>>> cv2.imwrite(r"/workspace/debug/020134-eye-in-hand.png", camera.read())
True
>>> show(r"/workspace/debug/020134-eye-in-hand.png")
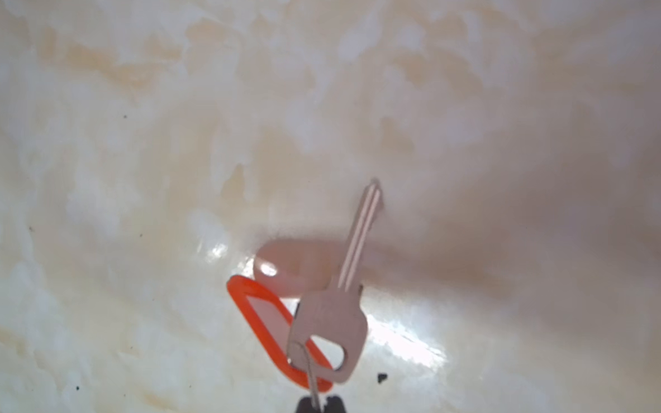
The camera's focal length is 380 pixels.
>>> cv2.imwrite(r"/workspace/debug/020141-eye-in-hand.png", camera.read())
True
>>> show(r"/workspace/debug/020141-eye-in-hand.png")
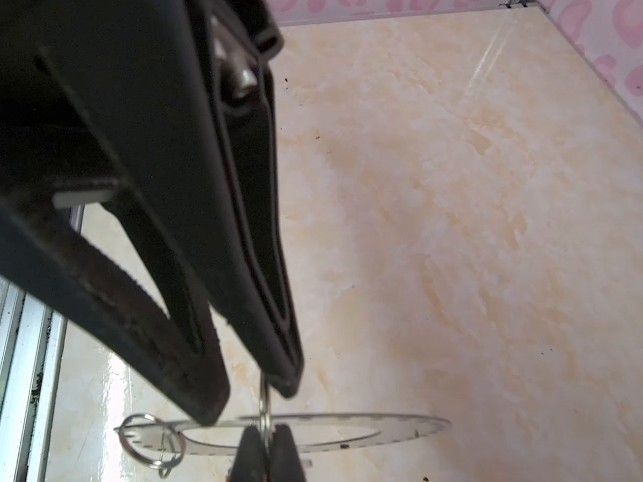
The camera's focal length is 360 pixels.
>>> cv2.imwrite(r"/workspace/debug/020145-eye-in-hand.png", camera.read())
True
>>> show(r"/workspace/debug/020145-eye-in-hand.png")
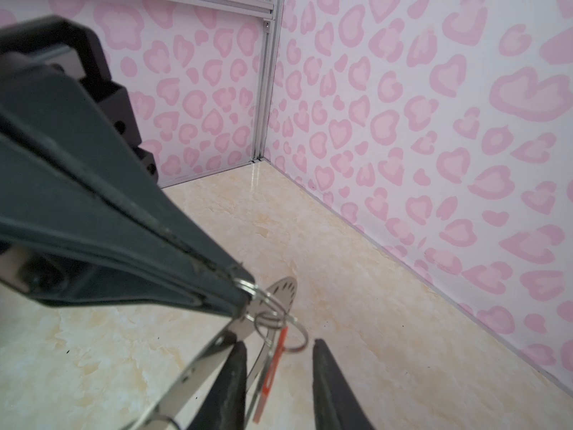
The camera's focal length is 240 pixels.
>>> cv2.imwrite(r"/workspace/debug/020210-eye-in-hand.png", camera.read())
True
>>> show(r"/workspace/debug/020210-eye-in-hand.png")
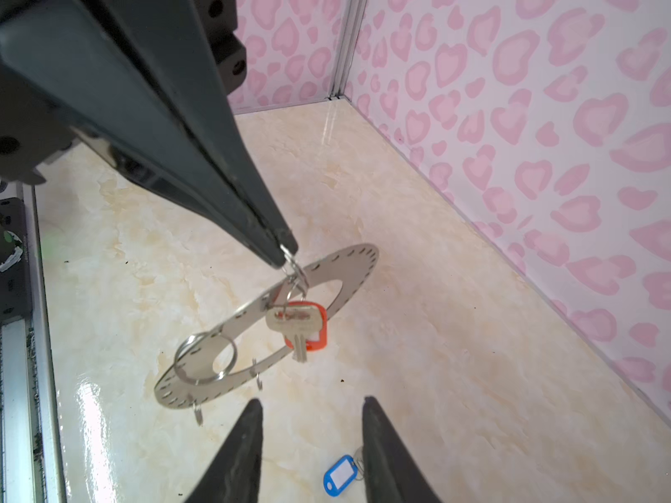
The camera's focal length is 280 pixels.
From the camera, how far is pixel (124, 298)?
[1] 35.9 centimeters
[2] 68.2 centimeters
[1] 35.9 centimeters
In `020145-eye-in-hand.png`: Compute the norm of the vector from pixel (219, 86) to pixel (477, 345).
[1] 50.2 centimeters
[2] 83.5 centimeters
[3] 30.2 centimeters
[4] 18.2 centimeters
[2] 83.5 centimeters
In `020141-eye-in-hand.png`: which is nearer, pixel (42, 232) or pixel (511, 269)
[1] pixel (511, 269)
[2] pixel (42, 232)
[2] pixel (42, 232)
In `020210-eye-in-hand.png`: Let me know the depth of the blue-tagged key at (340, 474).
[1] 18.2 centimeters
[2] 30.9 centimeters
[2] 30.9 centimeters
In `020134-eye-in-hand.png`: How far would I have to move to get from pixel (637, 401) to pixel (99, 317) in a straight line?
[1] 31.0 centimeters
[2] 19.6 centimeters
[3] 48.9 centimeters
[2] 19.6 centimeters
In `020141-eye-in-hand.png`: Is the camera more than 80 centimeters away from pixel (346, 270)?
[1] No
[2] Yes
[1] No
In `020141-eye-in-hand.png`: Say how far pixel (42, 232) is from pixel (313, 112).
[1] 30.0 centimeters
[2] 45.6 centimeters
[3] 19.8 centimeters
[2] 45.6 centimeters
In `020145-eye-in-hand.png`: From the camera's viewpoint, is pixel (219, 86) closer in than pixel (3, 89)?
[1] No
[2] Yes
[1] No
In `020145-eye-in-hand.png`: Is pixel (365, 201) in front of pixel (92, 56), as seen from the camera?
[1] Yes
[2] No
[2] No
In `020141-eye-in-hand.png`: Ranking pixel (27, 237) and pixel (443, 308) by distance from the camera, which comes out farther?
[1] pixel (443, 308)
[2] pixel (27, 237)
[1] pixel (443, 308)
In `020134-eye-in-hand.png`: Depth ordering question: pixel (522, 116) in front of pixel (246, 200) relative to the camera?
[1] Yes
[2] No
[1] Yes
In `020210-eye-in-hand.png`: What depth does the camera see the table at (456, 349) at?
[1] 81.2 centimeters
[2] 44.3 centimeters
[2] 44.3 centimeters
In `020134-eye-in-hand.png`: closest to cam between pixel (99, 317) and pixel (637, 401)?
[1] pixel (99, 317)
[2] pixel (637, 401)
[2] pixel (637, 401)
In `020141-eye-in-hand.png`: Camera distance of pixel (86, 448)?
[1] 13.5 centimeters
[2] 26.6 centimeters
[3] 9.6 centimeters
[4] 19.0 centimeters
[2] 26.6 centimeters
